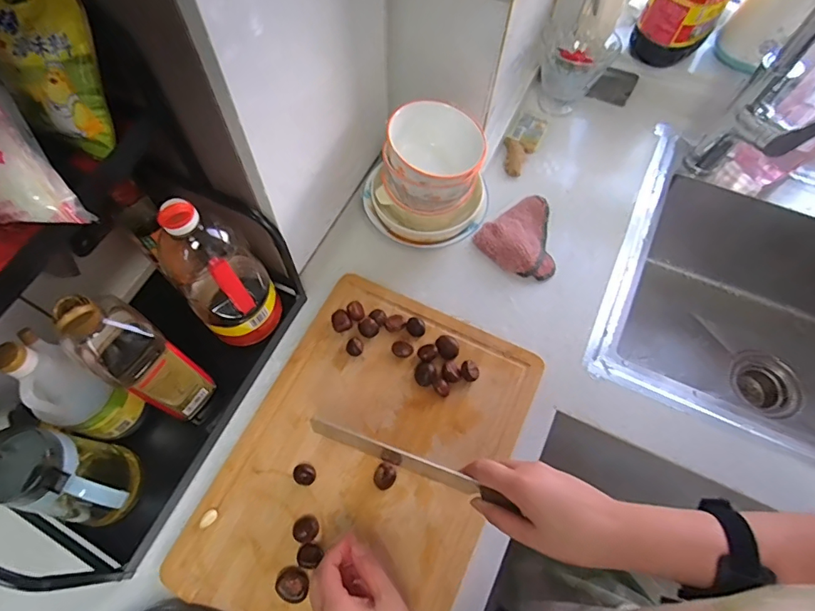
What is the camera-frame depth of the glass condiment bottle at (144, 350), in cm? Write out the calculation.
Opposite edges: (61, 298), (203, 409)
Actual size across the view ≈ 18.6 cm
Apparent size = √((203 − 61)² + (409 − 298)²) = 180 px
Focal length ≈ 480 px
Depth = focal length × actual size / apparent size = 480 × 18.6 / 180 = 49.6 cm
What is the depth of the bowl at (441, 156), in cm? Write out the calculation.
Opposite edges: (433, 100), (433, 212)
Actual size across the view ≈ 14.5 cm
Apparent size = 212 − 100 = 112 px
Depth = focal length × actual size / apparent size = 480 × 14.5 / 112 = 62.1 cm
